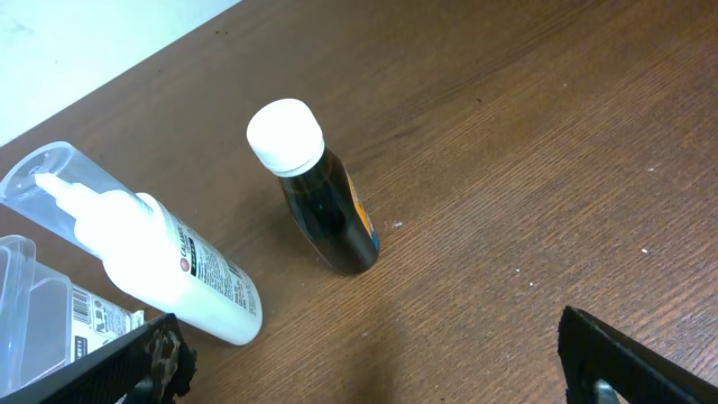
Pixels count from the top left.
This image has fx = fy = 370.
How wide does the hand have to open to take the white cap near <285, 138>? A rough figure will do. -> roughly 3 cm
